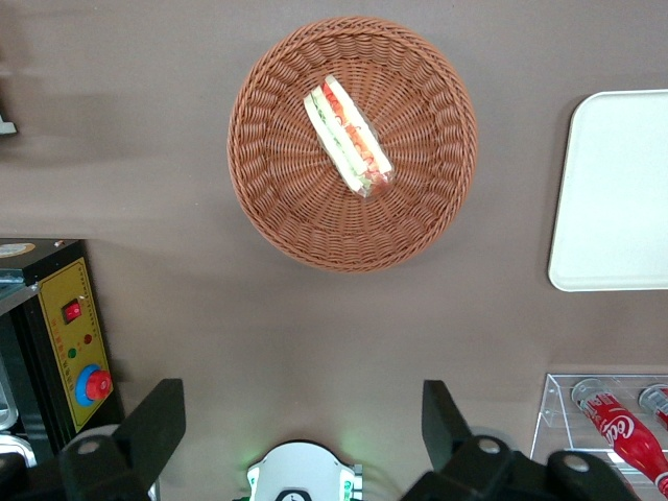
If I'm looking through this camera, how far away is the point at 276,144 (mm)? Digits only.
512
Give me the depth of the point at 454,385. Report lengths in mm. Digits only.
646
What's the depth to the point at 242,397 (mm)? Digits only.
666
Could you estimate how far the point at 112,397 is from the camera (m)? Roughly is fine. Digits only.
0.66
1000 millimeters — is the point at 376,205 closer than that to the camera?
yes
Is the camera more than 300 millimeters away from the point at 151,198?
yes
